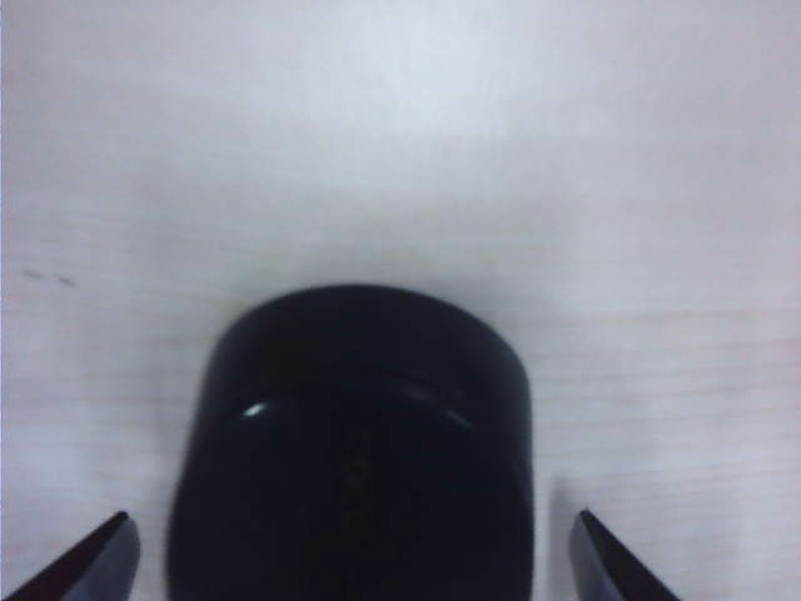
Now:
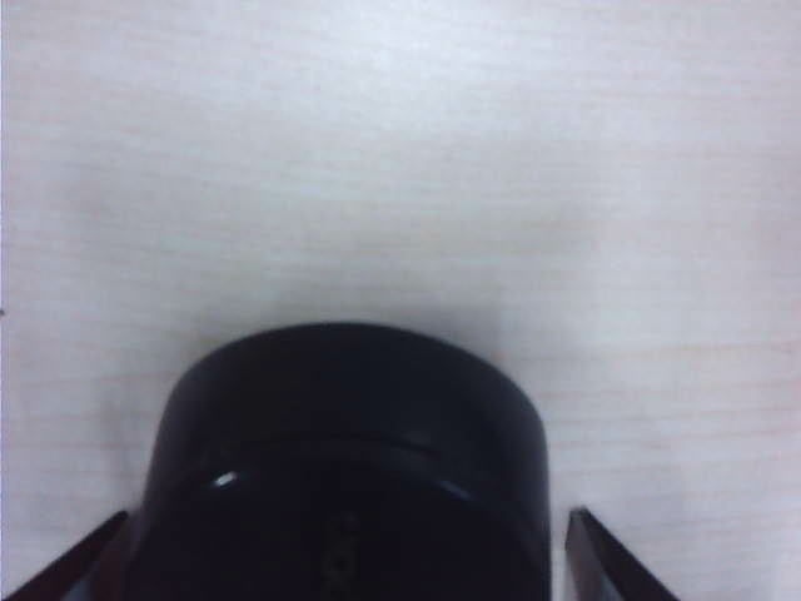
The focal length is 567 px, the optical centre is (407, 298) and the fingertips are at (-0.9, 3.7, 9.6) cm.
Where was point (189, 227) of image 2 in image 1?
[230, 211]
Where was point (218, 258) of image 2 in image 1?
[253, 237]
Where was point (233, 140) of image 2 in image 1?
[267, 139]
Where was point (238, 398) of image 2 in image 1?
[274, 342]
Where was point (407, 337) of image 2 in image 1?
[412, 297]
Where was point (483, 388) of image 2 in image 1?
[477, 340]
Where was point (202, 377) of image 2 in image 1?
[240, 331]
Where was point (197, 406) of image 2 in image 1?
[239, 351]
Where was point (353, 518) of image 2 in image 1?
[368, 436]
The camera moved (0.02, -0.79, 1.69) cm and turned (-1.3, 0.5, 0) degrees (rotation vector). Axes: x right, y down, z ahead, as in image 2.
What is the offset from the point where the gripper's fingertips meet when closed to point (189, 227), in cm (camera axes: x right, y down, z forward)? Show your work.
In image 1: (230, 211)
Lens distortion: small
With the camera's turn undone = (230, 211) rotated by (1.3, -0.5, 0) degrees = (224, 198)
Parallax in x = 224 − 189 = 35 px
Pixels from centre = 224 − 407 = -183 px
Depth = (focal length × move right − pixels from centre × move ahead) ÷ parallax = (567 × 0.02 − (-183) × 1.69) ÷ 35 = (11.34 − (-309.27)) ÷ 35 = 320.61 ÷ 35 = 9.2 cm
Right of the camera = (x − centre x) × depth ÷ focal length = (189 − 407) × 9.2 ÷ 567 = -3.5 cm
Down from the camera = (y − centre y) × depth ÷ focal length = (227 − 298) × 9.2 ÷ 567 = -1.2 cm
Offset = (right, down, depth) − fingertips = (-3.5, -1.2, 9.2) − (-0.9, 3.7, 9.6) = (-2.6, -4.9, -0.4) cm
Between the fingers? no
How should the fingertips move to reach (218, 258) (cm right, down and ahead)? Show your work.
In image 1: (253, 237)
Lens distortion: small
With the camera's turn undone = (253, 237) rotated by (1.3, -0.5, 0) degrees = (247, 224)
Parallax in y = 224 − 258 = -34 px
Pixels from centre = 224 − 298 = -74 px
Depth = (focal length × move down − pixels from centre × move ahead) ÷ parallax = (567 × (-0.79) − (-74) × 1.69) ÷ (-34) = (-447.93 − (-125.06)) ÷ (-34) = -322.87 ÷ (-34) = 9.5 cm
Right of the camera = (x − centre x) × depth ÷ focal length = (218 − 407) × 9.5 ÷ 567 = -3.2 cm
Down from the camera = (y − centre y) × depth ÷ focal length = (258 − 298) × 9.5 ÷ 567 = -0.7 cm
Offset = (right, down, depth) − fingertips = (-3.2, -0.7, 9.5) − (-0.9, 3.7, 9.6) = (-2.3, -4.4, -0.1) cm
Between the fingers? no
